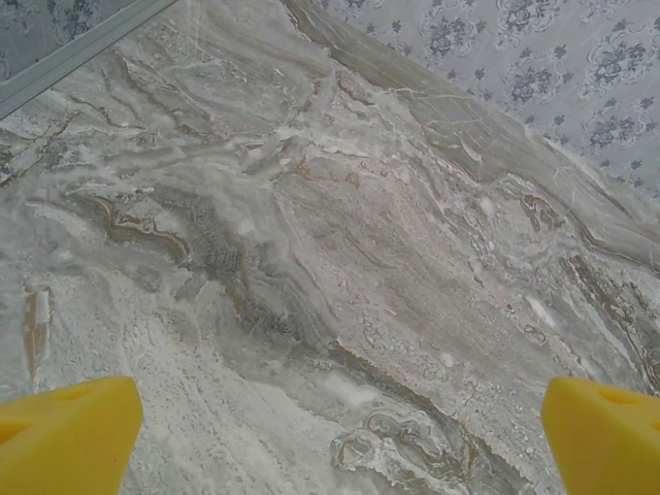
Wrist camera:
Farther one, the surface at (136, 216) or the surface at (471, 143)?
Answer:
The surface at (471, 143)
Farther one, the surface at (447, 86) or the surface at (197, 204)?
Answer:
The surface at (447, 86)
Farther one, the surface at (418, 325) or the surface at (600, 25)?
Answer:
The surface at (600, 25)
